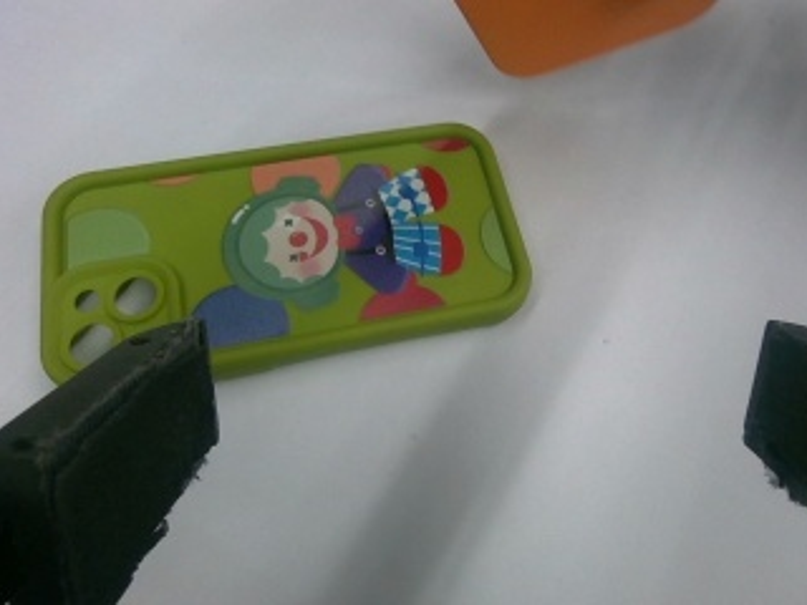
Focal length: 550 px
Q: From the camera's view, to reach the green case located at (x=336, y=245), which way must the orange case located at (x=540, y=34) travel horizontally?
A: left
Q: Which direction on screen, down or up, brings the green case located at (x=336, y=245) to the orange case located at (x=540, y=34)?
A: up
